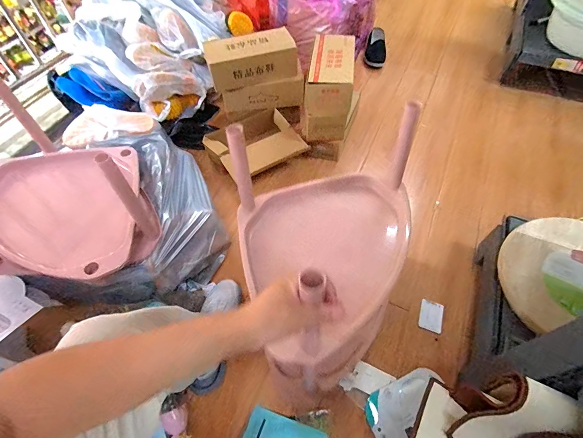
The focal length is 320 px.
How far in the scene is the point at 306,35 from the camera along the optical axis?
1.39 meters

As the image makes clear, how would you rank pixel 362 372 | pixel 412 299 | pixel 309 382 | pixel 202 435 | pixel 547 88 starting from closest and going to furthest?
pixel 309 382 < pixel 202 435 < pixel 362 372 < pixel 412 299 < pixel 547 88

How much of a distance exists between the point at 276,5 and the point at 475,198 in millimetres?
1082

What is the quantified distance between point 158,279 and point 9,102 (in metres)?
0.80

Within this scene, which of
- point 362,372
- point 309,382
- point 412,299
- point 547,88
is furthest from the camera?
point 547,88

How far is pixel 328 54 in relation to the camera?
3.527ft

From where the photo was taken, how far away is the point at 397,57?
1.59 meters

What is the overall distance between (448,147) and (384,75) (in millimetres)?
545

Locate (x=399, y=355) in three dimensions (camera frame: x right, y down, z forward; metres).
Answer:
(0.278, 0.352, 0.834)

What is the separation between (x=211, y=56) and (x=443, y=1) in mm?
1573

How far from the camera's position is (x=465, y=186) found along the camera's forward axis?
114.4 cm

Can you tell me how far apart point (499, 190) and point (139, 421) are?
1.22m

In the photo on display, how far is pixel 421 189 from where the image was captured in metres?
1.12

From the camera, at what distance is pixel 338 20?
128.0 centimetres

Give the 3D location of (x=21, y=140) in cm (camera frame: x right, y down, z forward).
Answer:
(-103.2, -30.0, 123.9)

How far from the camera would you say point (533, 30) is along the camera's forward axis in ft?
4.70

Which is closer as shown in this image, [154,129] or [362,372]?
[362,372]

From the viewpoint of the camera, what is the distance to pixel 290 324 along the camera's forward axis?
1.231 ft

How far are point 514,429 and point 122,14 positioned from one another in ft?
5.69

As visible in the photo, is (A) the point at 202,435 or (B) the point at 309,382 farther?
(A) the point at 202,435

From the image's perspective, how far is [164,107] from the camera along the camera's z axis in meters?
1.18

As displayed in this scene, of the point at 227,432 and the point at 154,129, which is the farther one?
the point at 154,129

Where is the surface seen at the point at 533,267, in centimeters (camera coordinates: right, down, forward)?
(56.2, 11.3, 75.4)
